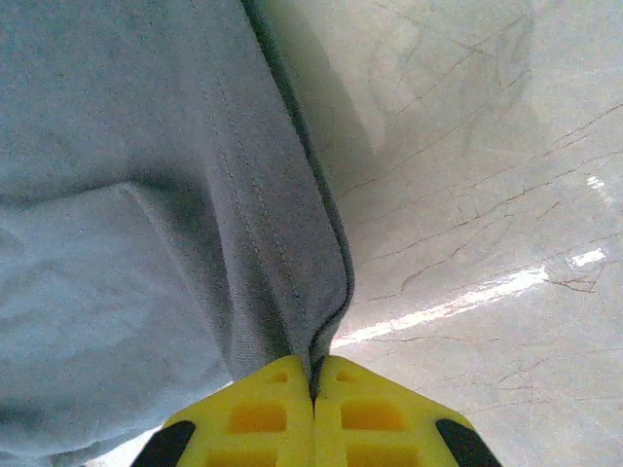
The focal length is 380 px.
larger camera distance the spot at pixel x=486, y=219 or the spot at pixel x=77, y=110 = spot at pixel x=77, y=110
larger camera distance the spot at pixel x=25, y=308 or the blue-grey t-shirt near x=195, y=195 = spot at pixel x=25, y=308
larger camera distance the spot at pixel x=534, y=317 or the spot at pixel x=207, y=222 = spot at pixel x=207, y=222
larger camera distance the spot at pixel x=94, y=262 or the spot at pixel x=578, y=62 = spot at pixel x=94, y=262
